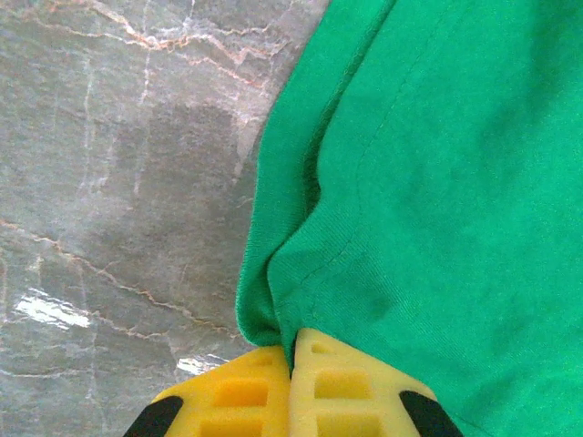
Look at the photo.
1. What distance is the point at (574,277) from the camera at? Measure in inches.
5.3 inches
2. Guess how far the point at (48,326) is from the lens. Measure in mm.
93 millimetres
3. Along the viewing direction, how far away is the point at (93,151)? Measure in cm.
8.9 centimetres
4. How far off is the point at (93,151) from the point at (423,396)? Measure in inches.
3.6 inches
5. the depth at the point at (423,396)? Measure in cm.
6.2 centimetres
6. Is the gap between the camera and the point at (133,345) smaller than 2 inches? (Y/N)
N
